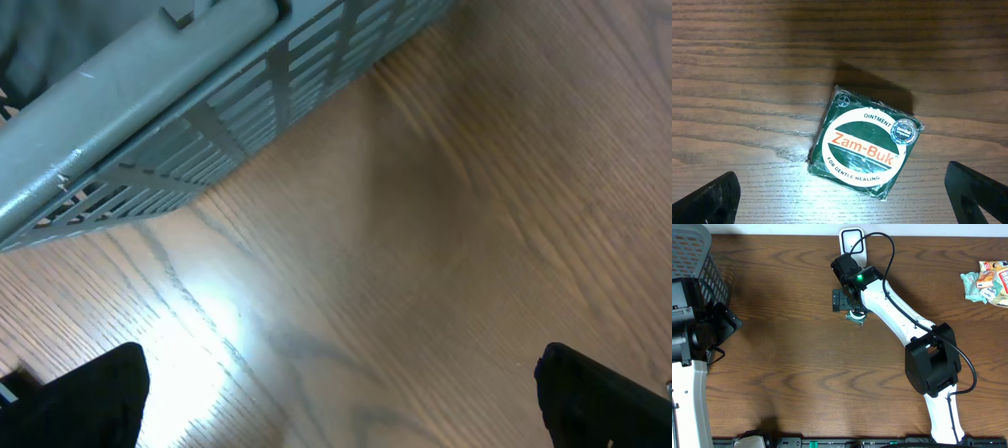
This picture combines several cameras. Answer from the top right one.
Jaw opening for the small green Zam-Buk ointment box located at (865, 150) (millimeters)? No need to be exact.
Answer: To grasp the small green Zam-Buk ointment box located at (865, 150), the gripper must open about 60 mm.
